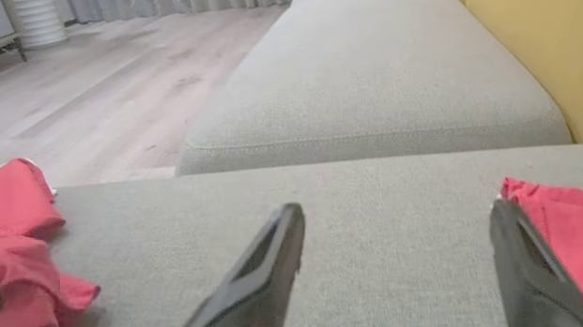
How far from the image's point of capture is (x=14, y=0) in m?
3.12

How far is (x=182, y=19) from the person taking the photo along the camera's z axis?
3.68 m

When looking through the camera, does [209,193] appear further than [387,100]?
No

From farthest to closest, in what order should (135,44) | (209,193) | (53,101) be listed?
(135,44) → (53,101) → (209,193)

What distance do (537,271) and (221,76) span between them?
2.13m

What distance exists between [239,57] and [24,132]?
0.97m

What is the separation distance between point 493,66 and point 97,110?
1665mm

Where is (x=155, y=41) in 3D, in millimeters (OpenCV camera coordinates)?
(-795, -731, 3028)

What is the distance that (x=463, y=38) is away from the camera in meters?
0.83

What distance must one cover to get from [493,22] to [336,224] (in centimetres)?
90.7

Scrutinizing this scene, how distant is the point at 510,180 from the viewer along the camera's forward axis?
0.30m

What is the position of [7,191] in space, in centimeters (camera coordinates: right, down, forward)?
(-24.3, 2.5, 45.5)

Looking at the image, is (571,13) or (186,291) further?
(571,13)

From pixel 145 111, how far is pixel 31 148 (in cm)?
38.4

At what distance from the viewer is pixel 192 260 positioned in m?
0.34

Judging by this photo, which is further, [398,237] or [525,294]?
[398,237]

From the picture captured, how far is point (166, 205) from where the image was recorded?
0.43 m

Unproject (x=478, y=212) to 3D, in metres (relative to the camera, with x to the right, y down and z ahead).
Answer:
(0.141, 0.037, 0.331)

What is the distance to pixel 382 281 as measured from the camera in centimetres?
28.4

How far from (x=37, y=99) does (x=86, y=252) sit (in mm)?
2134

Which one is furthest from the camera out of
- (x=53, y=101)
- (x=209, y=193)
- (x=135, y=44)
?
(x=135, y=44)

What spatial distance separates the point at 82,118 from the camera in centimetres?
192.9

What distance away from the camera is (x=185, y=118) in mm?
1746
